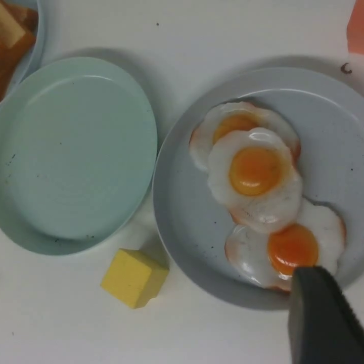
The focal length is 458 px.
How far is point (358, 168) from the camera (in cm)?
34.0
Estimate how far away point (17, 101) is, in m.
0.460
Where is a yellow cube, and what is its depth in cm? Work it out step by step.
Pixel: (134, 276)
Edges: (110, 263), (157, 293)
Apparent size = sqrt((157 - 110)^2 + (293 - 263)^2) = 56 px
Real size: about 4.7 cm
Depth = focal length * real size / apparent size = 458 * 4.7 / 56 = 38.4 cm
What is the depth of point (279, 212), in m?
0.340
